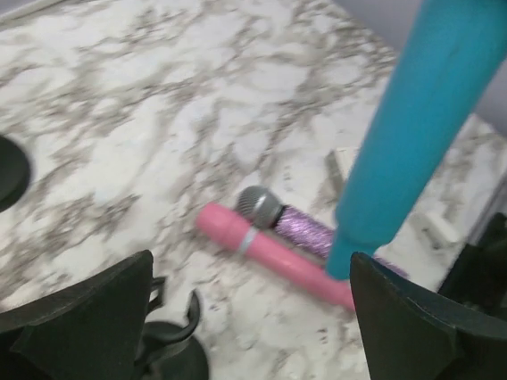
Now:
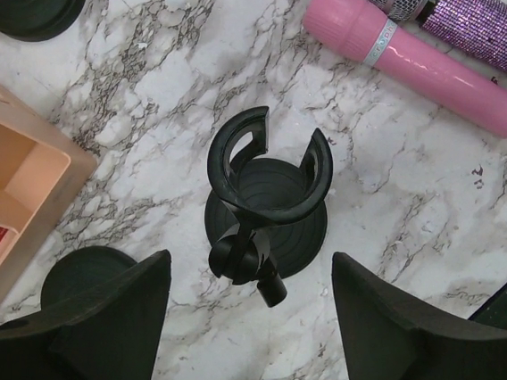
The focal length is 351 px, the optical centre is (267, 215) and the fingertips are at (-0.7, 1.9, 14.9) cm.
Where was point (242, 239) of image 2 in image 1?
[142, 362]
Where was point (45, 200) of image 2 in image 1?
out of view
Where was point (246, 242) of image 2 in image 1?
[144, 365]
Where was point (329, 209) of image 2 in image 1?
[212, 365]
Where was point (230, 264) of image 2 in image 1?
out of view
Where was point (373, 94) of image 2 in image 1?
[245, 273]
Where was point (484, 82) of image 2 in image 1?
[315, 268]
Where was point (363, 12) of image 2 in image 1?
[235, 220]
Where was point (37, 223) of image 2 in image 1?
out of view
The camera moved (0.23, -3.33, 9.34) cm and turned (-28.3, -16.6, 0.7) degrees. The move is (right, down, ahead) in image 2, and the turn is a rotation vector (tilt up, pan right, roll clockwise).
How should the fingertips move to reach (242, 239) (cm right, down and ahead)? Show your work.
Match in image 1: (142, 362)
Lens distortion: small
Corrected for the turn = (142, 362) rotated by (28.3, 16.6, -0.7) degrees = (256, 178)
Disparity in y = 178 - 239 = -61 px
Pixels from centre = 178 - 215 = -37 px
Depth = (focal length × move down - pixels from centre × move ahead) / disparity = (351 × (-3.33) - (-37) × 9.34) / (-61) = (-1168.83 - (-345.58)) / (-61) = -823.25 / (-61) = 13.5 cm
Right of the camera = (x - centre x) × depth / focal length = (242 - 267) × 13.5 / 351 = -1.0 cm
Down from the camera = (y - centre y) × depth / focal length = (239 - 215) × 13.5 / 351 = 0.9 cm
Offset = (right, down, depth) - fingertips = (-1.0, 0.9, 13.5) - (-0.7, 1.9, 14.9) = (-0.3, -1.0, -1.4) cm
Between the fingers? maybe
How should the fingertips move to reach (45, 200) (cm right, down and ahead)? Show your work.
Match in image 1: out of view, so can't triangulate
Depth ≈ 30.1 cm
Right of the camera ≈ -19.2 cm
Down from the camera ≈ -1.3 cm
Offset = (right, down, depth) - fingertips = (-19.2, -1.3, 30.1) - (-0.7, 1.9, 14.9) = (-18.5, -3.2, 15.2) cm
Between the fingers? no
